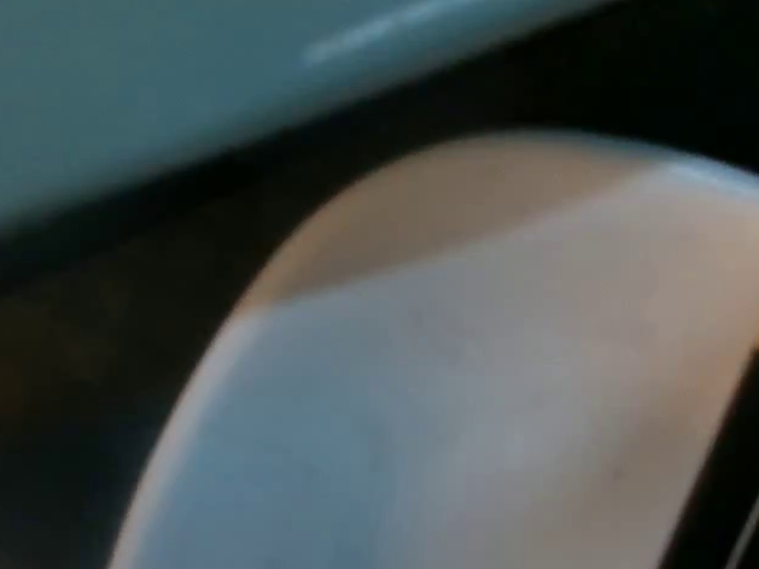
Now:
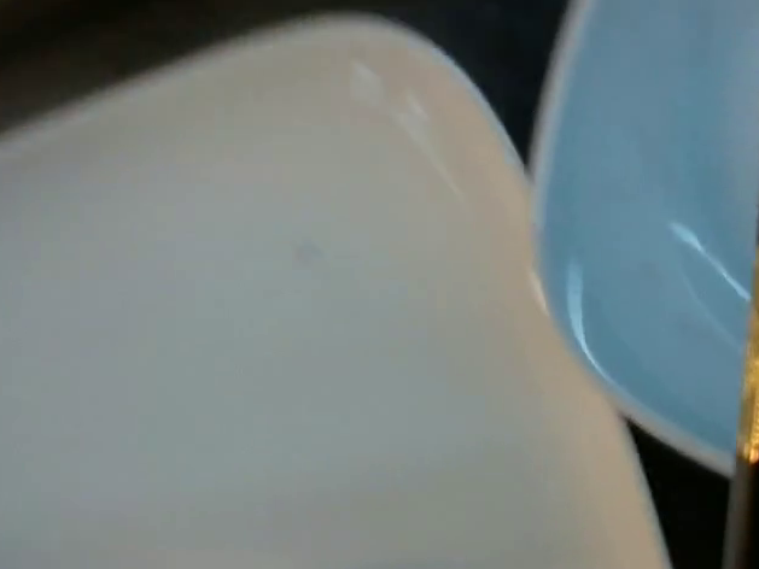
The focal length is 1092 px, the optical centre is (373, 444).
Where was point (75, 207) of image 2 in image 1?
out of view
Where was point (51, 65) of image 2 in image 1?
out of view
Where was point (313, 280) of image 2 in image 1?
out of view
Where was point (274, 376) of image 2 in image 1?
out of view
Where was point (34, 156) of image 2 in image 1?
out of view
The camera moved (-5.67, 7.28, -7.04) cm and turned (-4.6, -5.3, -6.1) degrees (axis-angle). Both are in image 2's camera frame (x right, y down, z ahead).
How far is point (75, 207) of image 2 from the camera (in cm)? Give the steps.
In image 1: out of view, so can't triangulate
Depth ≈ 27.5 cm
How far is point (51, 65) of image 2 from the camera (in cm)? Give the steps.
In image 1: out of view, so can't triangulate
Depth ≈ 26.8 cm
